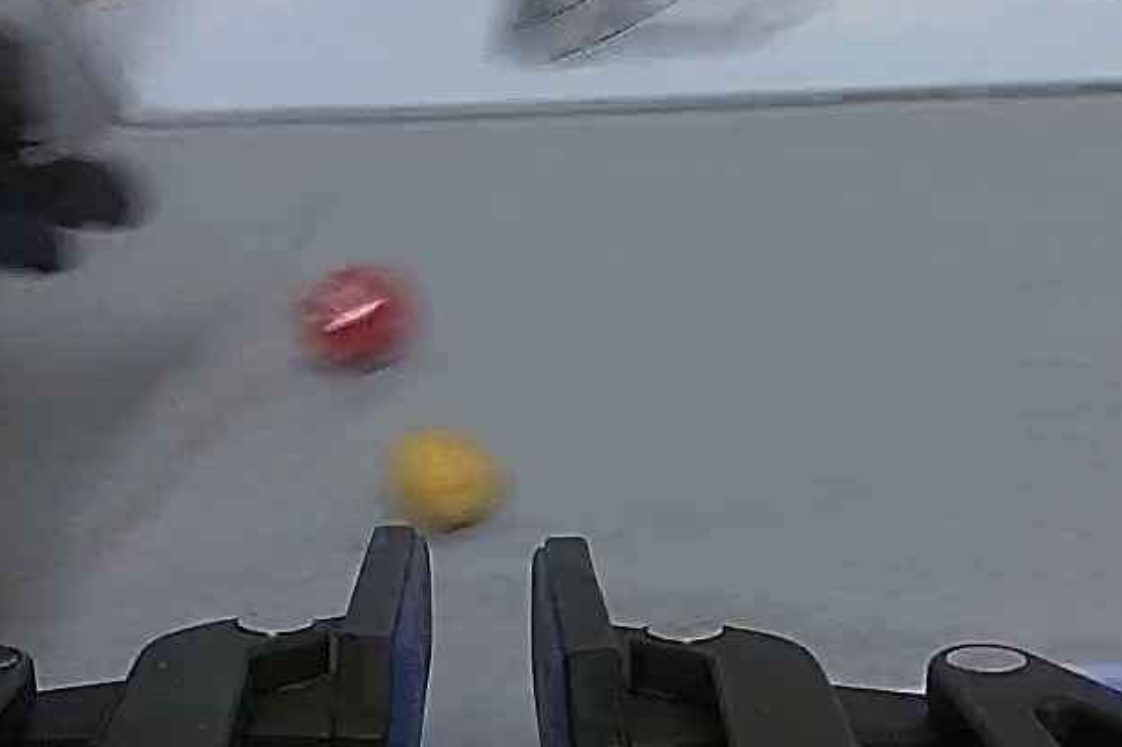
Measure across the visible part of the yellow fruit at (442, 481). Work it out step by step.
True size ≈ 3.1 cm
Opposite edges: (388, 481), (505, 481)
Size in the image = 505 - 388 = 117 px
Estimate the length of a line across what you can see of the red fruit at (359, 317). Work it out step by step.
True size ≈ 3.3 cm
Opposite edges: (296, 317), (408, 317)
Size in the image = 408 - 296 = 112 px
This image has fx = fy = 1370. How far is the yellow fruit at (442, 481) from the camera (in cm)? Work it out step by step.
Depth = focal length * true size / size in the image = 1370 * 3.1 / 117 = 36.3 cm
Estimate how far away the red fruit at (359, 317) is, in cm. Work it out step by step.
Depth = focal length * true size / size in the image = 1370 * 3.3 / 112 = 40.4 cm
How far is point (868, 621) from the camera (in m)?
0.304
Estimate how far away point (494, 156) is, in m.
0.479
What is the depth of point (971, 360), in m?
0.352
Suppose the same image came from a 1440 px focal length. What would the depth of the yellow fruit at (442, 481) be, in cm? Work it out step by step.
Depth = focal length * true size / size in the image = 1440 * 3.1 / 117 = 38.2 cm
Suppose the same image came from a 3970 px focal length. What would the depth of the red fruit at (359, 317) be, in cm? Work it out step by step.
Depth = focal length * true size / size in the image = 3970 * 3.3 / 112 = 117.0 cm
